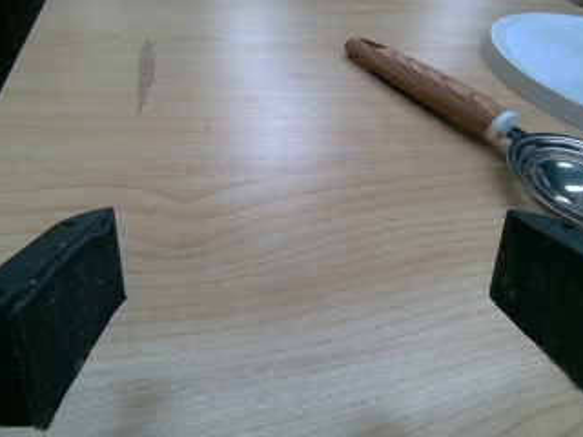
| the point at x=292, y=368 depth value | 12.4 centimeters |
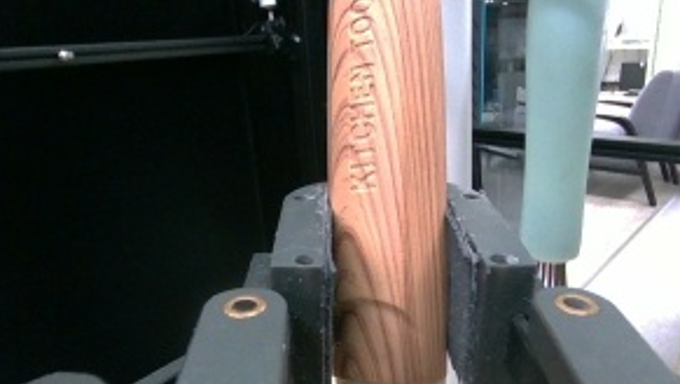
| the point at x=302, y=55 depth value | 136.7 centimeters |
